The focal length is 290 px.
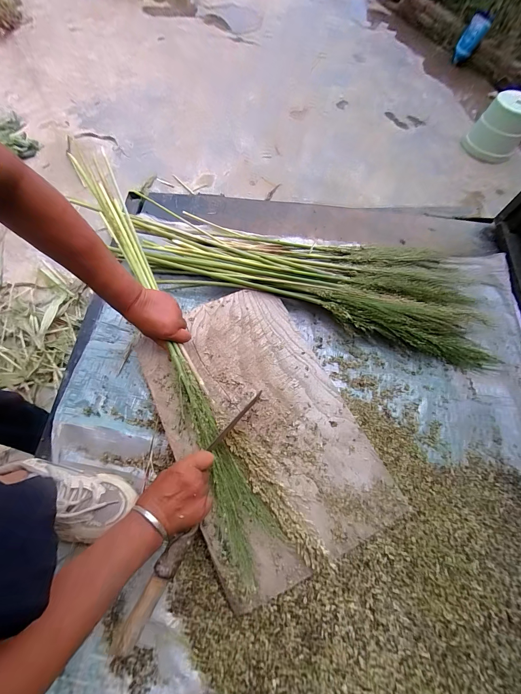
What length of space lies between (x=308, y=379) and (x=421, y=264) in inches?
15.39

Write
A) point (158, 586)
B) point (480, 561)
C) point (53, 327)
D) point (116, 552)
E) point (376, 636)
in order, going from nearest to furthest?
point (116, 552) < point (158, 586) < point (376, 636) < point (480, 561) < point (53, 327)

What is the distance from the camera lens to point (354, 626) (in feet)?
1.313

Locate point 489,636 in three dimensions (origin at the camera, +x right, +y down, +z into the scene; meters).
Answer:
(0.328, 0.415, 0.410)

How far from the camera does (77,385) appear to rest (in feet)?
1.773

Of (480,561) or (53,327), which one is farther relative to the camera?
(53,327)

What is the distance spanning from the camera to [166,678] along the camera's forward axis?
0.399 m

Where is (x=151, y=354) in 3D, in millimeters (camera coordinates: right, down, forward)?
(-205, 15, 537)

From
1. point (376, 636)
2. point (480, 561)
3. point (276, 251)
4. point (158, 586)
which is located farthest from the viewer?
point (276, 251)

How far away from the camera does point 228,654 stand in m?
0.405

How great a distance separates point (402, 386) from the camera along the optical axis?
587 millimetres

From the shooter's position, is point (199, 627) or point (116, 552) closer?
point (116, 552)

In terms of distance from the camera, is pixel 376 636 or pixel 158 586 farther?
pixel 376 636

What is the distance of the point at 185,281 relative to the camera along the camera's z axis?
0.618 meters

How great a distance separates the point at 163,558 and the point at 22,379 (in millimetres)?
1002

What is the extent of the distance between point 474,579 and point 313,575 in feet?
0.810

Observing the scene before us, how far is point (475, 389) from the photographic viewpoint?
1.940ft

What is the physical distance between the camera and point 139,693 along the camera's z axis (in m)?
0.395

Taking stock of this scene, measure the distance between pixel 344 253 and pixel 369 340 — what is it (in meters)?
0.210

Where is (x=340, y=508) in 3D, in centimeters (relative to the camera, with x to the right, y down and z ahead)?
(12.5, 25.3, 44.9)

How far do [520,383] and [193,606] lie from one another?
73.6 cm

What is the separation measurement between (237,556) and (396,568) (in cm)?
24.3

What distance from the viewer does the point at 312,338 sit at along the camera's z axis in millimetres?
623
